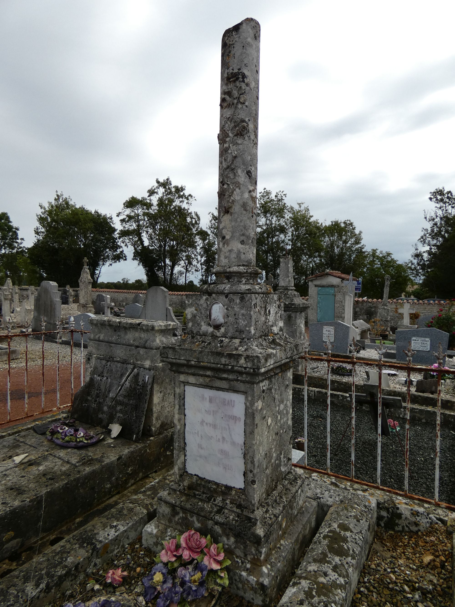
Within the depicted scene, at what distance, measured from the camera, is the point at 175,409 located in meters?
2.10

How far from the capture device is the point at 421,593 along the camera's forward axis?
5.58 feet

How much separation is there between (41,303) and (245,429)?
13.1 metres

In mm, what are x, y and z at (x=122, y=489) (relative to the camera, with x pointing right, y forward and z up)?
(-866, 2590, -1528)

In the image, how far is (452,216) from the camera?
107ft

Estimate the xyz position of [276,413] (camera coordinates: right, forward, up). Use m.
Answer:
(0.32, 2.03, -0.71)

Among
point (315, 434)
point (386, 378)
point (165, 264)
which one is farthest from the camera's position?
point (165, 264)

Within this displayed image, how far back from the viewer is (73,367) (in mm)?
8664

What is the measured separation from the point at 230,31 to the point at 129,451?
320 cm

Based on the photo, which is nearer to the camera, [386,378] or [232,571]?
[232,571]

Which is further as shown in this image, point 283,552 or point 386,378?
point 386,378

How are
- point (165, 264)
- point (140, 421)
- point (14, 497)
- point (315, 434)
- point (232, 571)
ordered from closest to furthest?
1. point (232, 571)
2. point (14, 497)
3. point (140, 421)
4. point (315, 434)
5. point (165, 264)

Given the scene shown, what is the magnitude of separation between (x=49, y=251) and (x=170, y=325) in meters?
39.6

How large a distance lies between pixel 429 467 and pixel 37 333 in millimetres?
4764

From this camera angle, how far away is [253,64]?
2023 millimetres

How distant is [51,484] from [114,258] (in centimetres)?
4136

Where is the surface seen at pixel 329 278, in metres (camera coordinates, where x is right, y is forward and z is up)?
(5.27, 16.31, 1.30)

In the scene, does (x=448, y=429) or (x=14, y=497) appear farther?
(x=448, y=429)

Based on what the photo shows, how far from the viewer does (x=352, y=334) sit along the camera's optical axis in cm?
1052

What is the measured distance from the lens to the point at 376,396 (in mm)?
4414

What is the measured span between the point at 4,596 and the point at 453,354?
1076 centimetres

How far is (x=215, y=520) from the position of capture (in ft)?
5.94

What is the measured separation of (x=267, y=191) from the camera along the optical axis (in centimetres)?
3459
